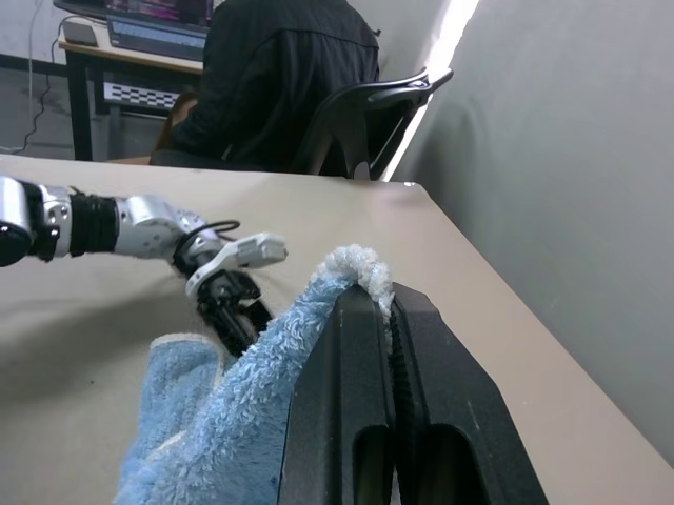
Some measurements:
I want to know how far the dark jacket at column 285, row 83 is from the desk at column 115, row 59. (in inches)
19.2 inches
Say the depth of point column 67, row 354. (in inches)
15.3 inches
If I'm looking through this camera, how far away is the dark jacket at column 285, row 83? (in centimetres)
88.0 centimetres
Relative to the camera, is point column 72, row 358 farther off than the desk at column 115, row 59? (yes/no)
no
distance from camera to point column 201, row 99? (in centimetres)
90.1 centimetres
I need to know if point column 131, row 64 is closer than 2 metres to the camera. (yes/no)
yes
